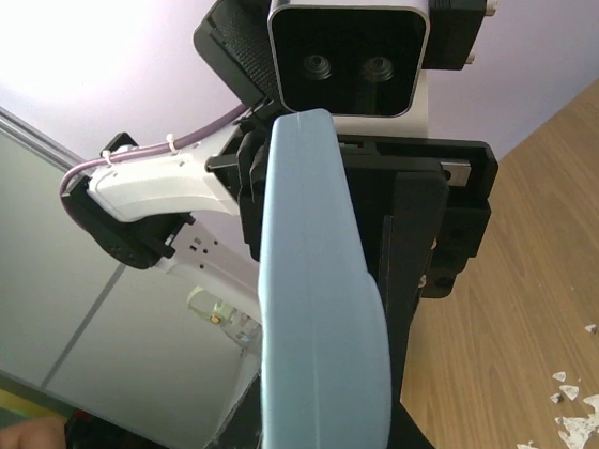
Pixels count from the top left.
Check whether the phone case at column 320, row 334 sits less than 20 mm away from the jaw tips. True or false?
False

